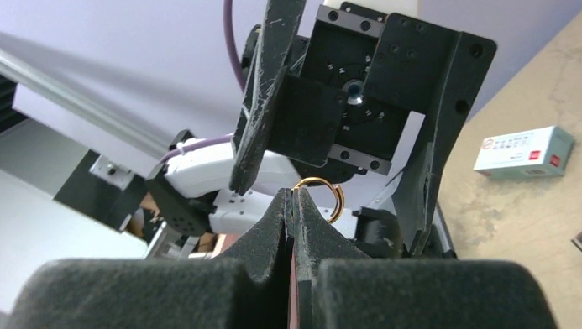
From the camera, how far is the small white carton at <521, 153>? 45.4 cm.
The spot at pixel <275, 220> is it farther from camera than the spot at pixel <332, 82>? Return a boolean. False
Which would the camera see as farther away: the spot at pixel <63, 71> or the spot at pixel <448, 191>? The spot at pixel <63, 71>.
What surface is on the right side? A light wood-look tabletop
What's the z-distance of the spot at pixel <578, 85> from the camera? 47.3 cm.
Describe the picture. A close-up wrist-camera view shows dark gripper fingers near a small gold-coloured ring, with a black and white robot arm behind and a small box on a table to the right.
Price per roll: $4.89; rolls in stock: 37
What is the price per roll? The price per roll is $4.89.
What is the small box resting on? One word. Table
